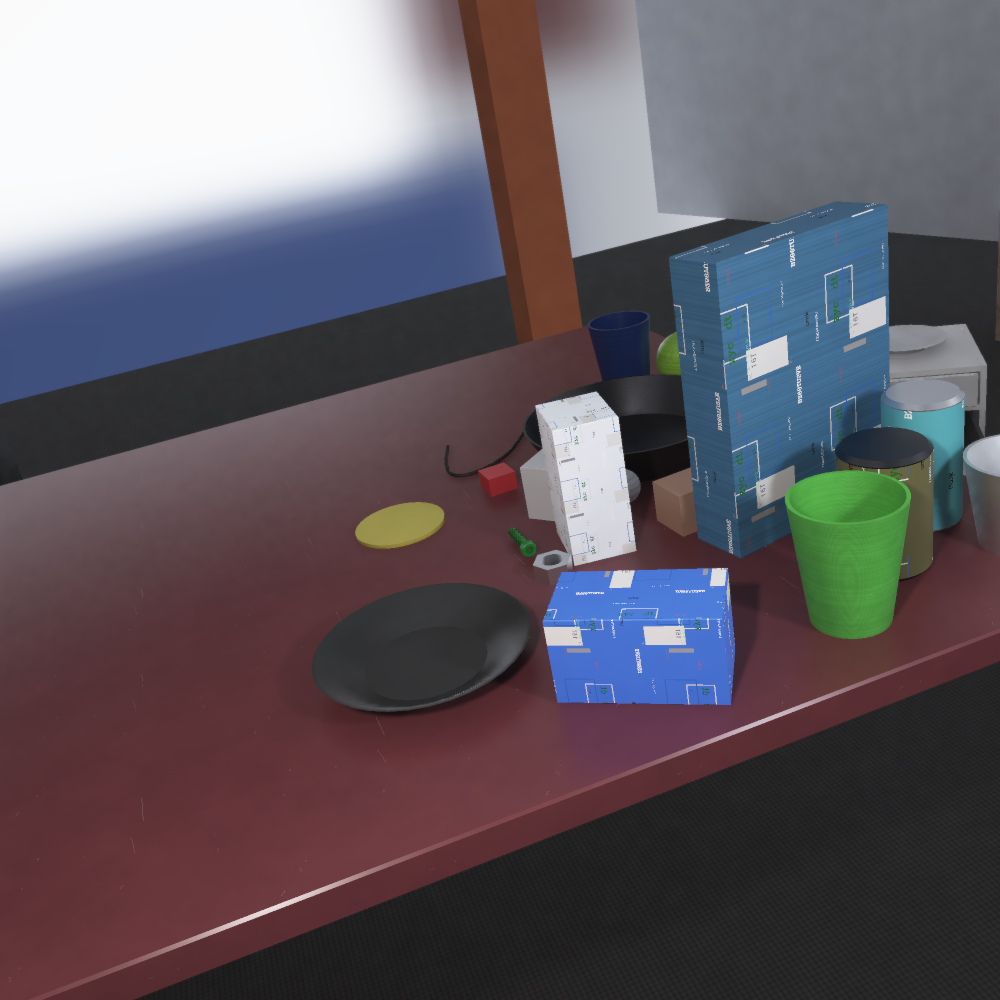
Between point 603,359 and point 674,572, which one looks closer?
point 674,572

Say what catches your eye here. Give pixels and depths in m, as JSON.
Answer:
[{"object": "block", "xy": [498, 479], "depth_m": 1.101}, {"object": "box", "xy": [779, 360], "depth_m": 0.847}]

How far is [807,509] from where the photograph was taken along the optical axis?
783mm

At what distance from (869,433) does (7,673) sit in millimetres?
806

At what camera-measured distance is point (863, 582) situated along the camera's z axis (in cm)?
73.1

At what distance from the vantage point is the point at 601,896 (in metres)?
1.54

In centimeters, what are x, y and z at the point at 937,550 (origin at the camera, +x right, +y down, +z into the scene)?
(37.1, 4.3, 85.0)

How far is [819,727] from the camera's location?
0.71 metres

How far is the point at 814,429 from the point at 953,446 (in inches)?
4.51

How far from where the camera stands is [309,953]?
1.54m

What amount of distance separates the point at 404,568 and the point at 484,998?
2.525 feet

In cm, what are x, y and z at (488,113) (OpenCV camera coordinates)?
(-2.8, -92.5, 239.9)

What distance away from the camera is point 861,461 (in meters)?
0.78

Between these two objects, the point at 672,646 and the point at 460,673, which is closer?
the point at 672,646

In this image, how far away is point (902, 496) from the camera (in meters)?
0.74

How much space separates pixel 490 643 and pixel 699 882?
0.90 meters

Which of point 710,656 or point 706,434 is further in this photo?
point 706,434

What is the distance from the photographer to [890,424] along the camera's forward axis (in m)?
0.85
